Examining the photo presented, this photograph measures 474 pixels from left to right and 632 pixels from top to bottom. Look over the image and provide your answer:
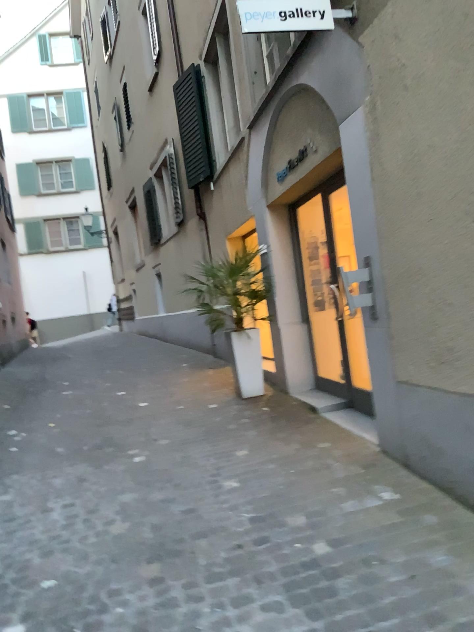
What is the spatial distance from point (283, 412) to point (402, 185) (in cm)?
257

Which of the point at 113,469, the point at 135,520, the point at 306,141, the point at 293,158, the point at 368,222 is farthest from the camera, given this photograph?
the point at 293,158

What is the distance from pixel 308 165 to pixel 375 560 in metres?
2.81

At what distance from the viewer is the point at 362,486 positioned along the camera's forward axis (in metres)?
3.01

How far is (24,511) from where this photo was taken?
321 cm

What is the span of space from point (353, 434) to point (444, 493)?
49.2 inches

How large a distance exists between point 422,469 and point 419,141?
1754mm

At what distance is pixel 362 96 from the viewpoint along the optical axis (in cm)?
313

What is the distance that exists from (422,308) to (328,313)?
2.01 metres

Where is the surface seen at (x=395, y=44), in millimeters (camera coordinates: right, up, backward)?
(824, 1370, -2723)

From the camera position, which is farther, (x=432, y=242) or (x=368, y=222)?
(x=368, y=222)

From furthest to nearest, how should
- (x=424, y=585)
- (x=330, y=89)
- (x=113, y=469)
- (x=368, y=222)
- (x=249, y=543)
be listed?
(x=113, y=469) → (x=330, y=89) → (x=368, y=222) → (x=249, y=543) → (x=424, y=585)

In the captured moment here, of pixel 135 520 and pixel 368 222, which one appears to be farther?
pixel 368 222

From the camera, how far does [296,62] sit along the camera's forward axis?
399 centimetres

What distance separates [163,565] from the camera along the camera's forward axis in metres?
2.41

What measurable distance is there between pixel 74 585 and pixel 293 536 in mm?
1028

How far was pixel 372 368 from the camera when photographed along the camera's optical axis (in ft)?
11.2

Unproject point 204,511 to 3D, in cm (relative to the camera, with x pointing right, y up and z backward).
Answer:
(-17, -112, -291)

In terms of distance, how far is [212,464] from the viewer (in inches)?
143

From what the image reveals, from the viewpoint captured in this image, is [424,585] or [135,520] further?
[135,520]

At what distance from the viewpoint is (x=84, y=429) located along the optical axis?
493 centimetres

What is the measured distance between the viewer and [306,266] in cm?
489

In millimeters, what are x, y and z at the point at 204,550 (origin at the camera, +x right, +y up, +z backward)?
(-147, -1146, -2496)
